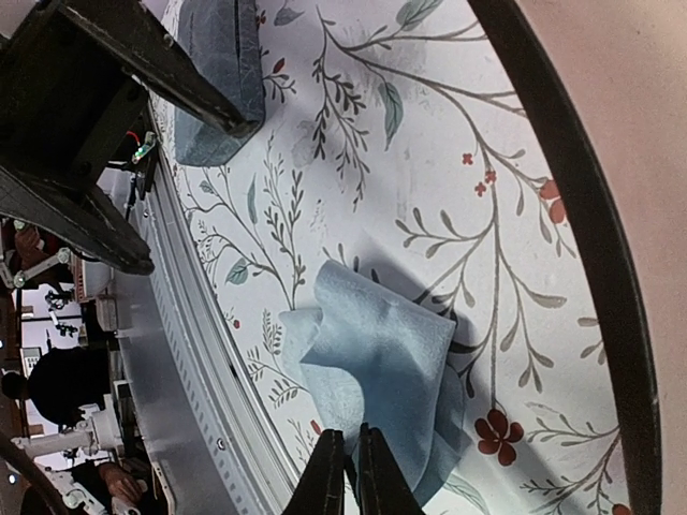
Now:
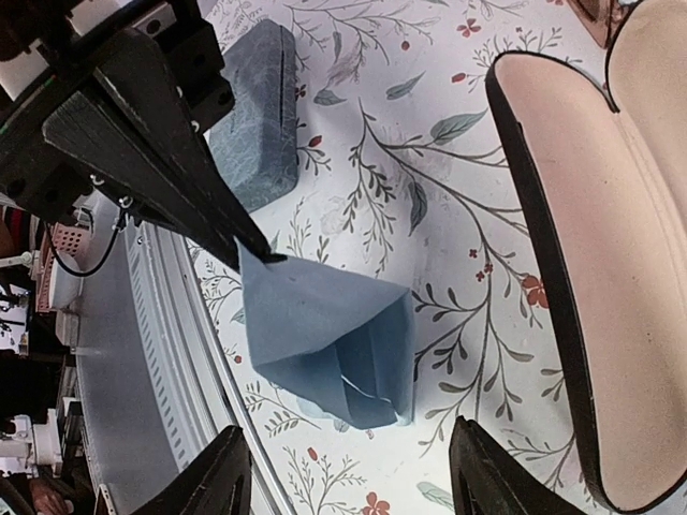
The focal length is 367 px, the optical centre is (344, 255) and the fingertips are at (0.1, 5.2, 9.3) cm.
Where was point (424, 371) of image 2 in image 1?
[422, 326]
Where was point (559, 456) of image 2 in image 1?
[608, 441]
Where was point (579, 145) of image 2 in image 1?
out of view
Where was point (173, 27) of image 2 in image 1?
out of view
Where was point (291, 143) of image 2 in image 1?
[253, 74]
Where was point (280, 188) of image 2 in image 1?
[247, 125]
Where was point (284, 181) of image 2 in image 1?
[249, 117]
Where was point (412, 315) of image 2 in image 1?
[401, 253]
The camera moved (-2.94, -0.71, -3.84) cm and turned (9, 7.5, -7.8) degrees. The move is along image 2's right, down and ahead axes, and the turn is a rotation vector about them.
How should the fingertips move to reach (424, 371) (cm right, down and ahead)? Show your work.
In image 1: (422, 326)
Lens distortion: small
With the camera's turn undone = (422, 326) rotated by (-9, -7.5, 7.8) degrees = (361, 393)
Parallax in x = 361 - 424 = -63 px
Pixels from centre = 361 - 344 = 17 px
Depth = (focal length * move right - pixels from centre * move ahead) / parallax = (367 * (-2.94) - 17 * (-3.84)) / (-63) = (-1078.98 - (-65.28)) / (-63) = -1013.7 / (-63) = 16.1 cm
Right of the camera ≈ 3.7 cm
Down from the camera ≈ 5.4 cm
Offset = (right, down, depth) - fingertips = (3.7, 5.4, 16.1) - (0.1, 5.2, 9.3) = (3.6, 0.2, 6.8) cm
Between the fingers? no
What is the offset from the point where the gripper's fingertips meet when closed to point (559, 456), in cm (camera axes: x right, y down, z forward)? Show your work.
In image 1: (608, 441)
Lens distortion: significant, but it mostly cancels in the depth
With the camera's turn undone = (608, 441) rotated by (-9, -7.5, 7.8) degrees = (532, 534)
Parallax in y = 534 - 456 = 78 px
Pixels from centre = 534 - 255 = 279 px
Depth = (focal length * move down - pixels from centre * move ahead) / parallax = (367 * (-0.71) - 279 * (-3.84)) / 78 = (-260.57 - (-1071.36)) / 78 = 810.79 / 78 = 10.4 cm
Right of the camera ≈ 7.9 cm
Down from the camera ≈ 7.4 cm
Offset = (right, down, depth) - fingertips = (7.9, 7.4, 10.4) - (0.1, 5.2, 9.3) = (7.8, 2.2, 1.1) cm
Between the fingers? no
